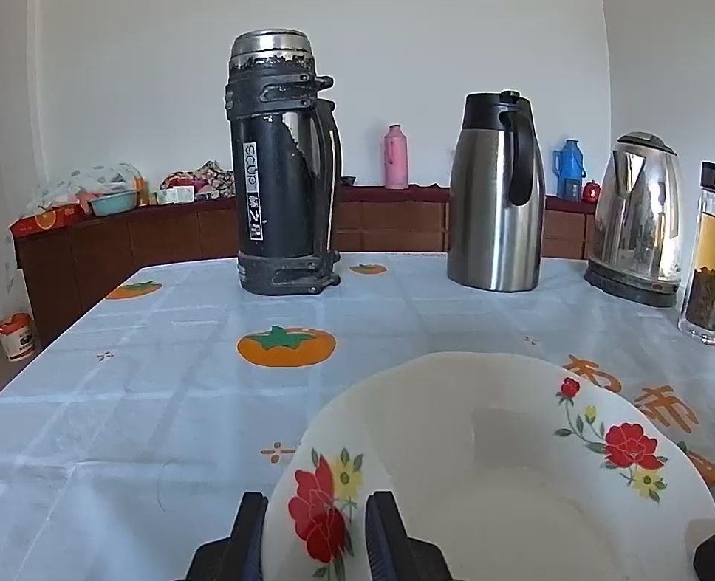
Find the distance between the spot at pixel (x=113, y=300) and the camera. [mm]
572
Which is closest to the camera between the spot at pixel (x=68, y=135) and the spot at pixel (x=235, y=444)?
spot at pixel (x=235, y=444)
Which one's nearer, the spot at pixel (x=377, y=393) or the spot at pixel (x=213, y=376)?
spot at pixel (x=377, y=393)
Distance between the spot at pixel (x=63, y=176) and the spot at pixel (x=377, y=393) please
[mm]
3063
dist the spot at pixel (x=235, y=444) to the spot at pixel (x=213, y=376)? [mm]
101
